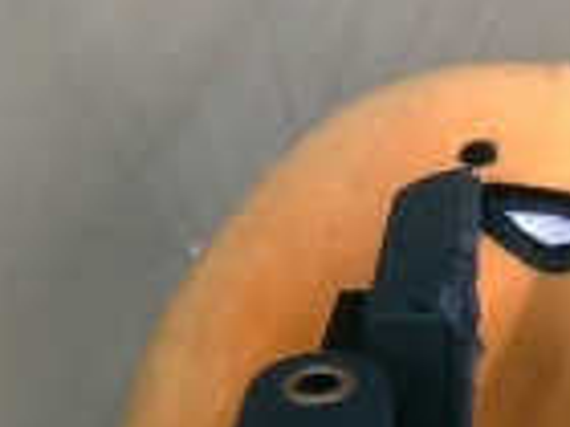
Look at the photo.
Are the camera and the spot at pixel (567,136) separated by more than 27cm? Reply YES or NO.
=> NO
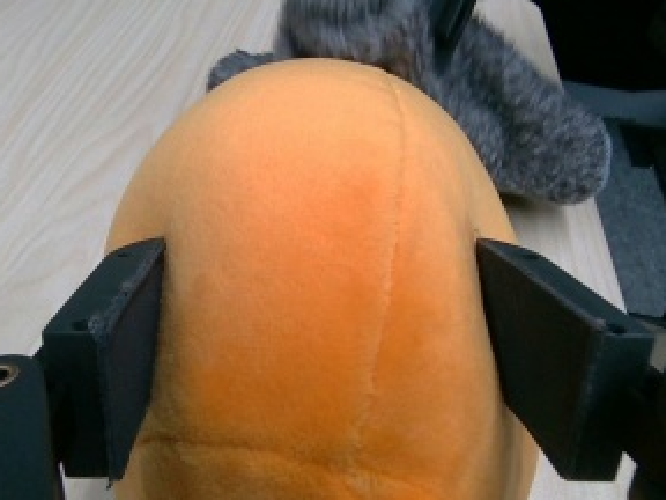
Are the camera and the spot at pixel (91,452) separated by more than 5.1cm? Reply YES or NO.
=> YES
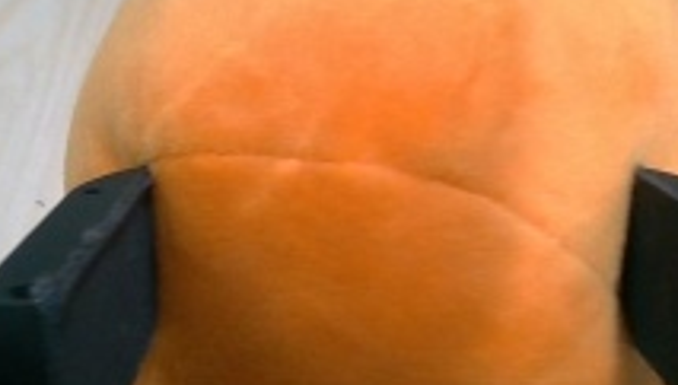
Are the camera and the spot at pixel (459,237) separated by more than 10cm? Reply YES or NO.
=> NO
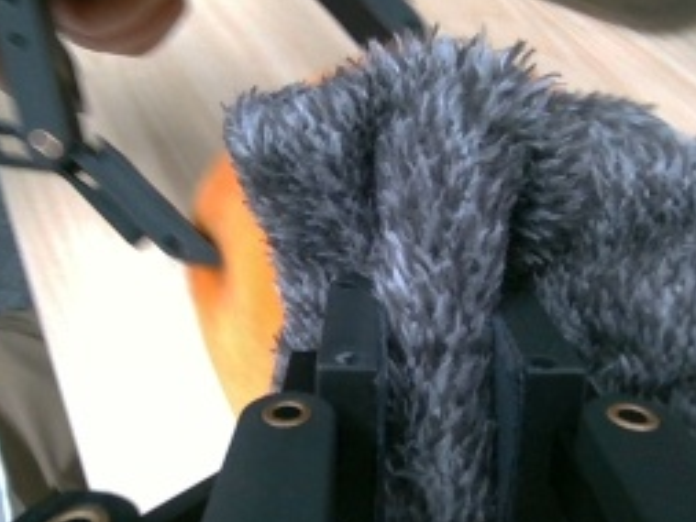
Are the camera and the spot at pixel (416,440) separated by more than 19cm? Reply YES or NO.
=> NO
